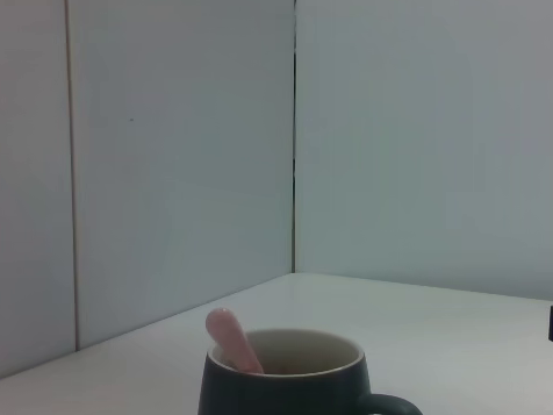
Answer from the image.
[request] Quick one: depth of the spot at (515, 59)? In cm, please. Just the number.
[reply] 84.1
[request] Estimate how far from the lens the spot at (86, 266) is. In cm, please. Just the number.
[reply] 64.6
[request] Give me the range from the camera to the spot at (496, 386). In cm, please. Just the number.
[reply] 55.6
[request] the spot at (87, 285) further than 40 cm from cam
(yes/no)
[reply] Yes.
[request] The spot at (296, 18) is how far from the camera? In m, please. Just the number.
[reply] 0.953
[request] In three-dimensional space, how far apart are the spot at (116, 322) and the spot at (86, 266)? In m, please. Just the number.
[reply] 0.073
